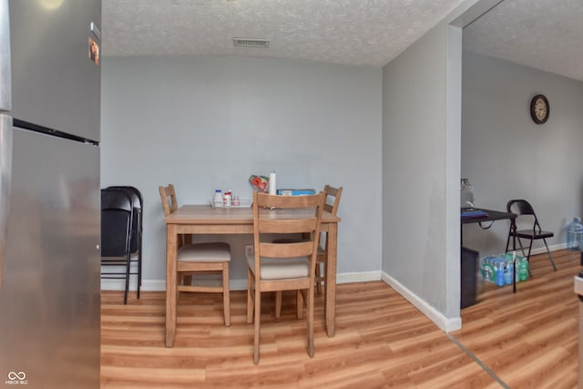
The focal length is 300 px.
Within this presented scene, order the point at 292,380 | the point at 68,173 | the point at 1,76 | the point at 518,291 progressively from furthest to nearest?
the point at 518,291, the point at 292,380, the point at 68,173, the point at 1,76

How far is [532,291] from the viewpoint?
2.70 m

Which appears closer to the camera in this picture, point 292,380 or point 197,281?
point 292,380

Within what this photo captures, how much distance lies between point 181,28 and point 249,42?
541mm

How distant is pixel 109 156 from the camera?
277 centimetres

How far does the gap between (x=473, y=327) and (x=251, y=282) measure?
1.61 meters

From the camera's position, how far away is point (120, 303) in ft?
8.24

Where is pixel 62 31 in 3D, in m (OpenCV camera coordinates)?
(-0.57, -0.40, 0.74)

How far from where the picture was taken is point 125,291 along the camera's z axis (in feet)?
8.36

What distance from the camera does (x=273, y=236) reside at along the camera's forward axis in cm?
289

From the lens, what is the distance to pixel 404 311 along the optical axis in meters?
2.40

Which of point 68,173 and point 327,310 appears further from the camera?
point 327,310

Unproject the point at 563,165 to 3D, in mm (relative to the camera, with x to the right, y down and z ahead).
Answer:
(3173, -340, 3471)

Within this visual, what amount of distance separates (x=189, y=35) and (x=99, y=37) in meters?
1.65

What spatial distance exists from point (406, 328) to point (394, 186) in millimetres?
1264

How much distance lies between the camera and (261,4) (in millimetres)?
1979

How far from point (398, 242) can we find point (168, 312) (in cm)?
202

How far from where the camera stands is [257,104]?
2869mm

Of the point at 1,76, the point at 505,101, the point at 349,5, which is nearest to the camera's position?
the point at 1,76

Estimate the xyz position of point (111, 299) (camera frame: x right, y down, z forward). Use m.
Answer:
(-1.57, 0.91, 2.60)

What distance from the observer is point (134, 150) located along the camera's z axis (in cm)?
278

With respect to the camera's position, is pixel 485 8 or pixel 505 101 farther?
pixel 505 101

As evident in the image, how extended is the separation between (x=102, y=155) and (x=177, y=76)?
101 cm
